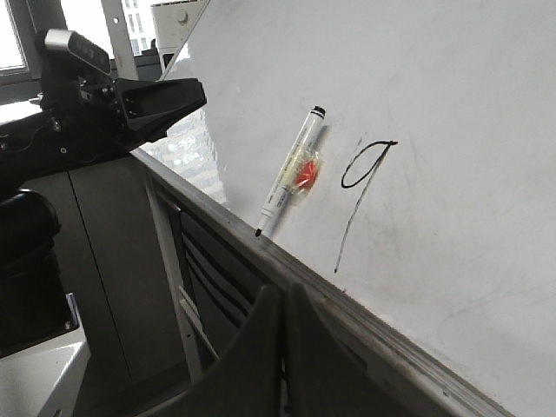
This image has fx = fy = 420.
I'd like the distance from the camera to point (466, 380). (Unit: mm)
241 mm.
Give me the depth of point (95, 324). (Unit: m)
1.203 m.
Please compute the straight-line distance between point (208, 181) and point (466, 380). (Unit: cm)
40.8 cm.
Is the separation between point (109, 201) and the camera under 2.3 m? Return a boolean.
True
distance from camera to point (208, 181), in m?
0.573 m.
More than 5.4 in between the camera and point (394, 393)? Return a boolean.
True
